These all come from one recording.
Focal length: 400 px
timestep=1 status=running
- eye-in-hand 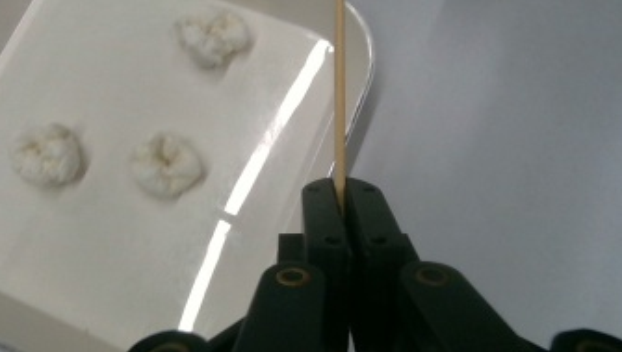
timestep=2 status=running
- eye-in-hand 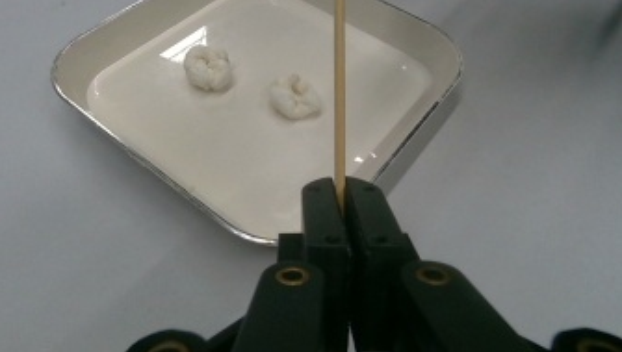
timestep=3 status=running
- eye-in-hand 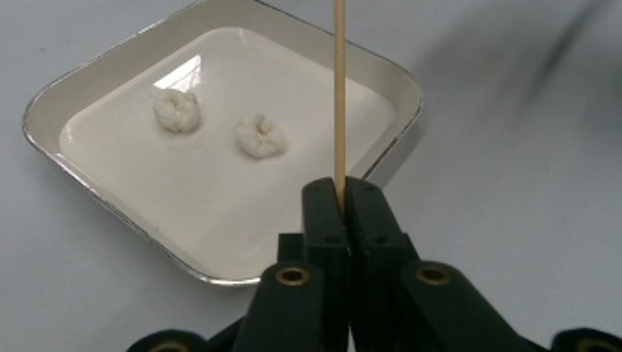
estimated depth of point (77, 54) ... 23.5 cm
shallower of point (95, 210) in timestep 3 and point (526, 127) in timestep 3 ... point (95, 210) in timestep 3
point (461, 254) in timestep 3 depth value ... 17.2 cm
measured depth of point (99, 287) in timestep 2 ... 14.0 cm
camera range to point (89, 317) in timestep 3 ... 14.4 cm
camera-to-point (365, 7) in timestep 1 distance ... 16.2 cm
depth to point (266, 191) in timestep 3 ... 18.2 cm
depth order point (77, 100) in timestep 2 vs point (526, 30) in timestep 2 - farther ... point (526, 30) in timestep 2
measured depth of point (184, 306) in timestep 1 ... 13.6 cm
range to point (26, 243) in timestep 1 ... 14.1 cm
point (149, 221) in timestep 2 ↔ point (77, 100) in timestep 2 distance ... 7.0 cm
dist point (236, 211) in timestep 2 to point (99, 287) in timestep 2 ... 5.7 cm
